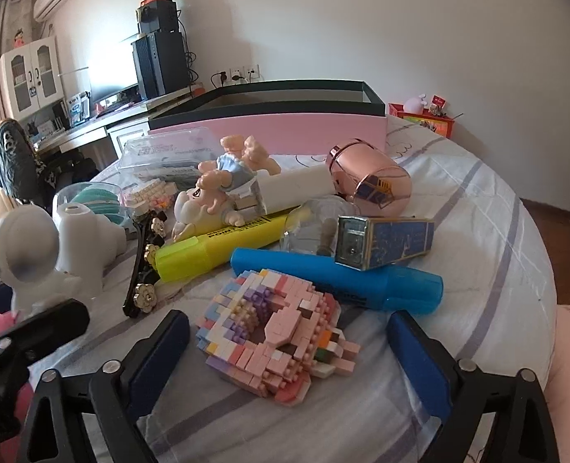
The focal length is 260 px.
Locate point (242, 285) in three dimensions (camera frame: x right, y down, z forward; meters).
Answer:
(-0.018, 0.022, 0.104)

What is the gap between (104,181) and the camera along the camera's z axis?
27.5 centimetres

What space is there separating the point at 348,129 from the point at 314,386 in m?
0.23

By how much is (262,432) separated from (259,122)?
0.858ft

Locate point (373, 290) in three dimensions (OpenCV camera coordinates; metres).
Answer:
(0.037, 0.025, 0.100)

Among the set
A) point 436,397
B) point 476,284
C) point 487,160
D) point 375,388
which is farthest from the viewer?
point 487,160

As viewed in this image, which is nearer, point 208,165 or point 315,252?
point 315,252

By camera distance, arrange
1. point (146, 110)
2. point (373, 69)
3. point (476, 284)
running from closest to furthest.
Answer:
1. point (476, 284)
2. point (146, 110)
3. point (373, 69)

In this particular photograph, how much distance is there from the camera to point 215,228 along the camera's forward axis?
0.16 m

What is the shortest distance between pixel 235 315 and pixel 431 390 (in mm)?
79

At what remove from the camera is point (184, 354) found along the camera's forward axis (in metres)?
0.10

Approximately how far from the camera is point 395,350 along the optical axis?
9.0cm

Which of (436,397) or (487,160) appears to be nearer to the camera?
(436,397)

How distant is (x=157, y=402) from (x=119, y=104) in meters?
1.89

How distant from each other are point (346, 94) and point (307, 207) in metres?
0.36

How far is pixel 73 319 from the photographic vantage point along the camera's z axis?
0.08 m

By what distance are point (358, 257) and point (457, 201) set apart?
0.480 ft

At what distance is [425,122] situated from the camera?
3.509ft

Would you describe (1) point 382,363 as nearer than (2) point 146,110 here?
Yes

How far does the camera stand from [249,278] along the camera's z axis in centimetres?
10.7

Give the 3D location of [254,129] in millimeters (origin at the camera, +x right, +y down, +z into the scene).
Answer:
(-32, -110, 257)

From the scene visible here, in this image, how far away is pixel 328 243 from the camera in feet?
0.45

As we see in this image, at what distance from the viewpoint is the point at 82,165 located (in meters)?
1.38
